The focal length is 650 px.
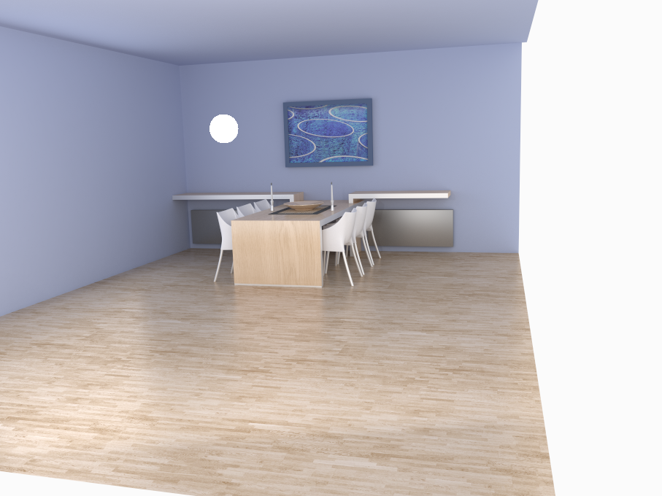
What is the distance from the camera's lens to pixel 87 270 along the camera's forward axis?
7.35m

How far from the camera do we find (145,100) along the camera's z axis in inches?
334

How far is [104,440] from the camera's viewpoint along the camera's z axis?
135 inches

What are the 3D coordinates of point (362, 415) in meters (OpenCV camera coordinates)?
(0.18, 0.94, 3.67)

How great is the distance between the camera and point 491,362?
447 centimetres

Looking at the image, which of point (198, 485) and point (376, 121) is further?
point (376, 121)

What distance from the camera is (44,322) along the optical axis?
5.82m

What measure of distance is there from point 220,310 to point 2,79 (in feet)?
9.81

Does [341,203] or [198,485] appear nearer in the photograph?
[198,485]

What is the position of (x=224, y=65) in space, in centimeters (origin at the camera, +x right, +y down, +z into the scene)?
(-152, -261, 920)

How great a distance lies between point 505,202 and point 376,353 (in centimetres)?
450

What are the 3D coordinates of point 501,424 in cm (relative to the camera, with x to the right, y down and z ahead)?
(91, 95, 351)

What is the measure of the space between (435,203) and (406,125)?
1123 millimetres

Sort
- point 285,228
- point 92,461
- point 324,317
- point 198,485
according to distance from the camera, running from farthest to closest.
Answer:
point 285,228, point 324,317, point 92,461, point 198,485

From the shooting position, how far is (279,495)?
9.38ft

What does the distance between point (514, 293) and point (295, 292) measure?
219 cm

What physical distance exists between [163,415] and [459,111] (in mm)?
6106

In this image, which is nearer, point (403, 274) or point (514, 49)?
point (403, 274)

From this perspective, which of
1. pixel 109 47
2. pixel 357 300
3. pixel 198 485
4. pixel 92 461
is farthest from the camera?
pixel 109 47

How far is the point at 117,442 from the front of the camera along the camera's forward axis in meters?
3.41

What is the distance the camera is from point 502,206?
28.1ft

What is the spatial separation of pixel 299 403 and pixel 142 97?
586cm

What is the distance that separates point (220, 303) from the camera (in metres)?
6.31
